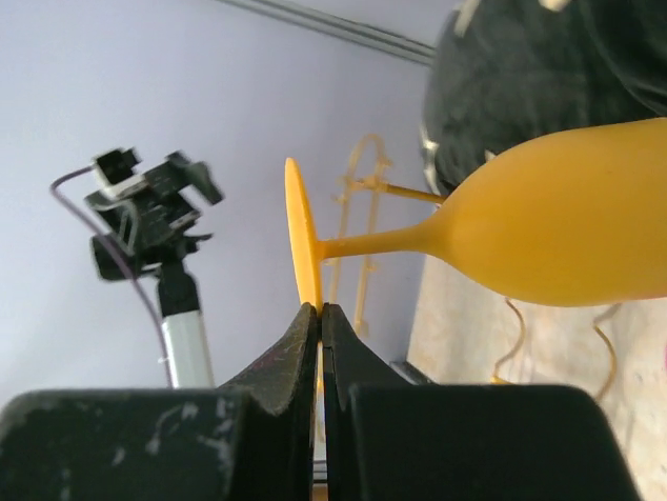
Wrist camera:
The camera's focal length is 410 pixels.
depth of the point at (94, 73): 770 mm
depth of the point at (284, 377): 80 mm
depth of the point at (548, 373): 573 mm
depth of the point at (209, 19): 810 mm
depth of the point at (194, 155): 834 mm
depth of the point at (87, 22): 757 mm
